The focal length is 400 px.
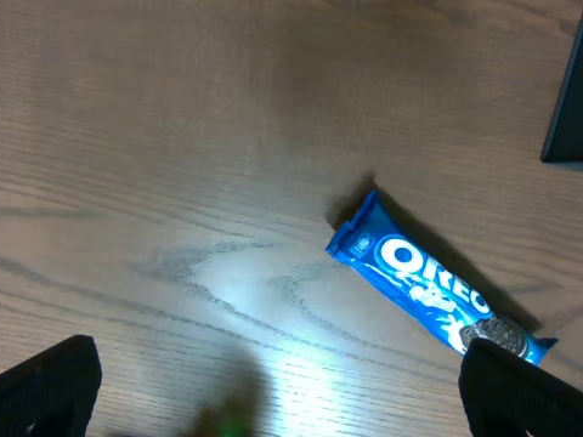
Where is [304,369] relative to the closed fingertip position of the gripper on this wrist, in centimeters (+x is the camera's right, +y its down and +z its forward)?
(1.5, 9.0, 22.8)

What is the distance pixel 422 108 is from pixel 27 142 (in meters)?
0.307

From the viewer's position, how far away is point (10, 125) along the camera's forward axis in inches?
11.84

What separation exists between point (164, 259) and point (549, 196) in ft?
0.986

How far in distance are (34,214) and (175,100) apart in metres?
0.148

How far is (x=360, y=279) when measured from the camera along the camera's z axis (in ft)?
1.026

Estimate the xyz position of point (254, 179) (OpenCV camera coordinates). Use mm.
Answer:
(-29, -30, 304)

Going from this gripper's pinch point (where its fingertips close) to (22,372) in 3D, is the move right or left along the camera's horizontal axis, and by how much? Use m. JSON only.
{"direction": "left", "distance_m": 0.047}

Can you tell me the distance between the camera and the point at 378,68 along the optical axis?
0.962ft

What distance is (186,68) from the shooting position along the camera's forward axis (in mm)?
294

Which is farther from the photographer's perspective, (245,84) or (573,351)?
(573,351)

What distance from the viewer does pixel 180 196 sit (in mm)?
306

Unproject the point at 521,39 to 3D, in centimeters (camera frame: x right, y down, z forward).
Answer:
(16.6, -13.0, 28.9)

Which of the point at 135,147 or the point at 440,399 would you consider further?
the point at 440,399

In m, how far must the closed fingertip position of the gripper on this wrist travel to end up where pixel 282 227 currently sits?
0.215

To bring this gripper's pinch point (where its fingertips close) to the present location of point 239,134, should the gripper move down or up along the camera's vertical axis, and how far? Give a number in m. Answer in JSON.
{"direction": "up", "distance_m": 0.098}

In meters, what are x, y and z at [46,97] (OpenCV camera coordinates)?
(-0.191, -0.094, 0.298)

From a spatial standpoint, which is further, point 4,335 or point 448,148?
point 4,335

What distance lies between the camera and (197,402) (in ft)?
1.074

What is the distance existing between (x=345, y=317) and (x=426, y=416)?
0.109 metres

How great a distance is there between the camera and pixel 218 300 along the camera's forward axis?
31.6 cm

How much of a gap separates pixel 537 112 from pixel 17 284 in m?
0.431

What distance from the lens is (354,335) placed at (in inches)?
12.53

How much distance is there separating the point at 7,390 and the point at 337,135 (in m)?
0.264

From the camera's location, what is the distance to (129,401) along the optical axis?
0.328m
